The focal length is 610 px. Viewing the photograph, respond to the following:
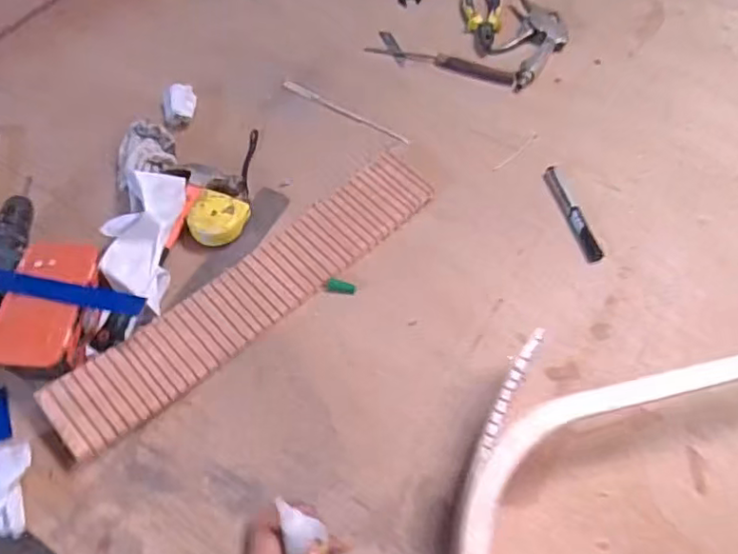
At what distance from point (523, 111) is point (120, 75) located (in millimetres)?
586

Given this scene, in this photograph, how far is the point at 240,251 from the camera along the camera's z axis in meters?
0.737

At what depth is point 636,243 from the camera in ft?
2.415

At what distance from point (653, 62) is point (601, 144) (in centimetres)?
20.4

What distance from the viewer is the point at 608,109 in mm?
851

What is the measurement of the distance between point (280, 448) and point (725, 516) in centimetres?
44.1

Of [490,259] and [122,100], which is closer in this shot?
[490,259]

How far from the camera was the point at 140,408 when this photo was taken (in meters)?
0.634

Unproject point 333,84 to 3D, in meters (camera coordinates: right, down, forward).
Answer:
(-0.052, -0.280, 0.888)

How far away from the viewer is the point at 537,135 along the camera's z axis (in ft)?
2.712

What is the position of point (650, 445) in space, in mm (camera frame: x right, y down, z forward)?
(293, 175, 637)

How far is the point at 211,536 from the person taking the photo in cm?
58.7

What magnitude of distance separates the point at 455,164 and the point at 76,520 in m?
0.591

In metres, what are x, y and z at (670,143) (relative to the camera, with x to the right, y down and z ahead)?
(0.391, -0.173, 0.793)

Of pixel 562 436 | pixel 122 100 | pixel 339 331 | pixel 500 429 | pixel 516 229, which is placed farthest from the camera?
pixel 122 100

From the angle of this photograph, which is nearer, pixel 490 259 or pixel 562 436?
pixel 562 436

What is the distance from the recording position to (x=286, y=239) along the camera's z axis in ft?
2.458

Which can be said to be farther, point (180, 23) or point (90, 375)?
point (180, 23)

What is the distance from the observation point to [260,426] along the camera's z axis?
25.18 inches

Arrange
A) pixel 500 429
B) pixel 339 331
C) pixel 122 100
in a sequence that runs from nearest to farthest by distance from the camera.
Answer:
pixel 500 429 → pixel 339 331 → pixel 122 100

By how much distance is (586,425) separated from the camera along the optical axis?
2.057 ft

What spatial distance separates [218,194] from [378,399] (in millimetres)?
320

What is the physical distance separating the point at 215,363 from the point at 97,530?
0.637ft
